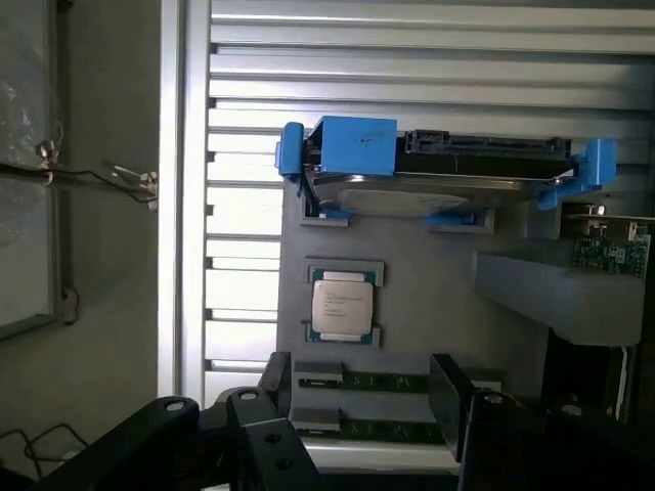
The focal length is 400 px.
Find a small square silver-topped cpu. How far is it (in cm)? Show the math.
Position in the image: (342, 304)
Opposite edges: (312, 308), (372, 311)
Size in pixels = √((372 − 312)² + (311 − 308)²) = 60 px
Actual size ≈ 4.3 cm
Depth = focal length × actual size ÷ size in pixels = 400 × 4.3 ÷ 60 = 28.7 cm
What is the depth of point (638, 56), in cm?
29.1
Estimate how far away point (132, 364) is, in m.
1.154
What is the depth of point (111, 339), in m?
1.153
